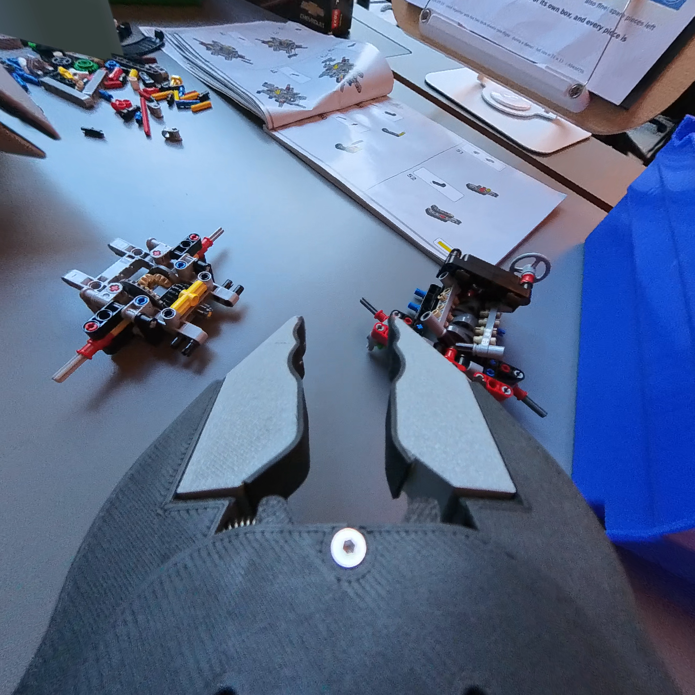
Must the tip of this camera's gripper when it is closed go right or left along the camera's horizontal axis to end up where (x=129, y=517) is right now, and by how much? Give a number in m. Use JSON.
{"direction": "left", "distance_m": 0.043}

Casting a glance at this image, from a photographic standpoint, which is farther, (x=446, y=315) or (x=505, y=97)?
(x=505, y=97)

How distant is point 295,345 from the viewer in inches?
4.32

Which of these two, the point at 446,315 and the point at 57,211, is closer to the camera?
the point at 446,315

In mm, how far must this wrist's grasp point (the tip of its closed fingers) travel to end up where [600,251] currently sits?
254

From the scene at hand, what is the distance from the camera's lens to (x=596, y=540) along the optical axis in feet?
0.18

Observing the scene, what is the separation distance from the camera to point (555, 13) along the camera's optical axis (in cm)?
29.2

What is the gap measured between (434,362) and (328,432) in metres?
0.09

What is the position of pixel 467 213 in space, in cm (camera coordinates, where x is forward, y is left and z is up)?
(28.1, -11.6, 12.9)

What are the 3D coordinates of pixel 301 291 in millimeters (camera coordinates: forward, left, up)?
(212, 34, 41)

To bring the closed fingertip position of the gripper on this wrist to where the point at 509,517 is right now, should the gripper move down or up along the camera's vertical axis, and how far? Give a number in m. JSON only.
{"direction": "down", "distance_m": 0.048}

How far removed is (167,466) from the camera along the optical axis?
0.07 m

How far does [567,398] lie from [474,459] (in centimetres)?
18.0

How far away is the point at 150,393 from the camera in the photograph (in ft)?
0.53

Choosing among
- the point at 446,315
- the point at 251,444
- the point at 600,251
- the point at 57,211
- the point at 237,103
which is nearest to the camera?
the point at 251,444

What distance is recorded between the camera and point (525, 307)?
23.8cm

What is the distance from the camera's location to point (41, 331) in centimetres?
16.9

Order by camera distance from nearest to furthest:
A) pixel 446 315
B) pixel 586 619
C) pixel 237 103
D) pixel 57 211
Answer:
1. pixel 586 619
2. pixel 446 315
3. pixel 57 211
4. pixel 237 103

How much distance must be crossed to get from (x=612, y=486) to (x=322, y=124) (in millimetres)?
392

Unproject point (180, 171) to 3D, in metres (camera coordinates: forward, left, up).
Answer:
(0.256, 0.147, 0.155)

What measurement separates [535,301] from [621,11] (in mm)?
293

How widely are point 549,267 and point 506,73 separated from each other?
0.926 ft

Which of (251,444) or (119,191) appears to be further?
(119,191)

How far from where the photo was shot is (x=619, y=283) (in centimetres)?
20.7

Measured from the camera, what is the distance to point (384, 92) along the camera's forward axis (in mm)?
370

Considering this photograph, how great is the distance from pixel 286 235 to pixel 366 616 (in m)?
0.24

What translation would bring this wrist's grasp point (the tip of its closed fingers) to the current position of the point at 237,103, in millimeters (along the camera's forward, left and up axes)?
(172, 122, 258)
